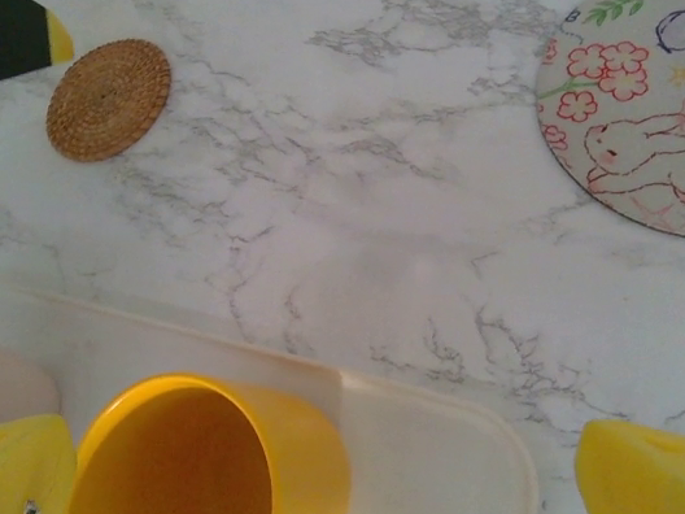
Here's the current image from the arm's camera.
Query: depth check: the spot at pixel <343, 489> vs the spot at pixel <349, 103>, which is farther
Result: the spot at pixel <349, 103>
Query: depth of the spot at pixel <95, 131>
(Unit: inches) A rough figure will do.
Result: 14 inches
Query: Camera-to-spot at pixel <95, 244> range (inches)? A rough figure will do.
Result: 13 inches
